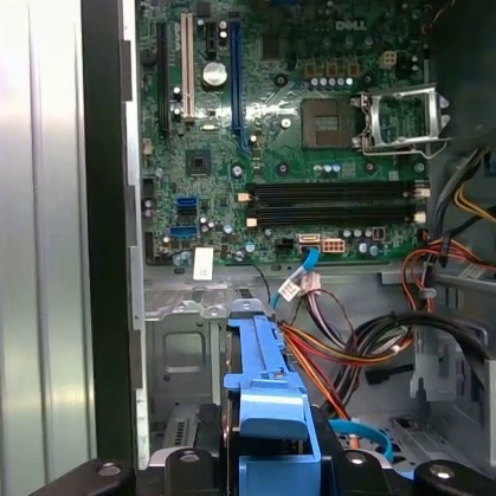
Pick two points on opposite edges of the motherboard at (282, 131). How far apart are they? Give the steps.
Actual size ≈ 22.0 cm
Opposite edges: (282, 4), (282, 263)
Size in the image = 263 - 4 = 259 px
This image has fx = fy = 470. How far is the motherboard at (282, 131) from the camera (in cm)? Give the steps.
Depth = focal length · actual size / size in the image = 470 · 22.0 / 259 = 39.9 cm
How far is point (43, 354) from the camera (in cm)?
41.4
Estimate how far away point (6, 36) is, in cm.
40.6
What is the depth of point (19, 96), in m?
0.41
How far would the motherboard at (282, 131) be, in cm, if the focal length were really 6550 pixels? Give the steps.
Depth = focal length · actual size / size in the image = 6550 · 22.0 / 259 = 556.4 cm
